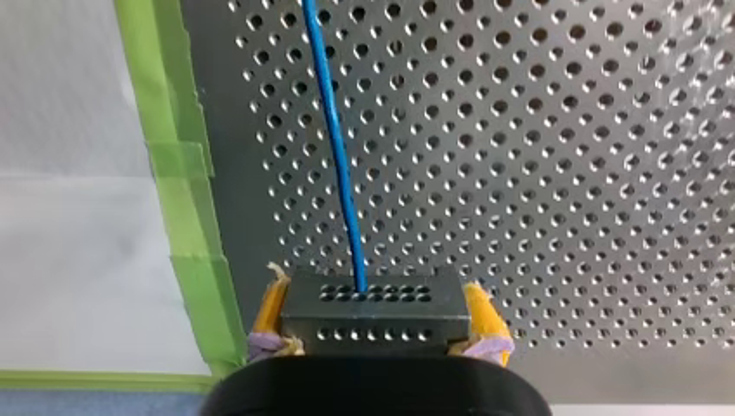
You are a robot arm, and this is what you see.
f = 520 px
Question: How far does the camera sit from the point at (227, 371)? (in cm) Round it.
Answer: Roughly 46 cm

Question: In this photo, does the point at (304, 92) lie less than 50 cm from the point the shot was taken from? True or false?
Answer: True

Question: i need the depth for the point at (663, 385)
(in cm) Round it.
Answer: Roughly 41 cm

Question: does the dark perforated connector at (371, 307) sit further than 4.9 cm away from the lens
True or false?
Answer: True

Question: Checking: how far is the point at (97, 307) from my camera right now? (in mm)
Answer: Roughly 436 mm

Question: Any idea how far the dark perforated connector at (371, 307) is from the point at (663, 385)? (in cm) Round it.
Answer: Roughly 39 cm

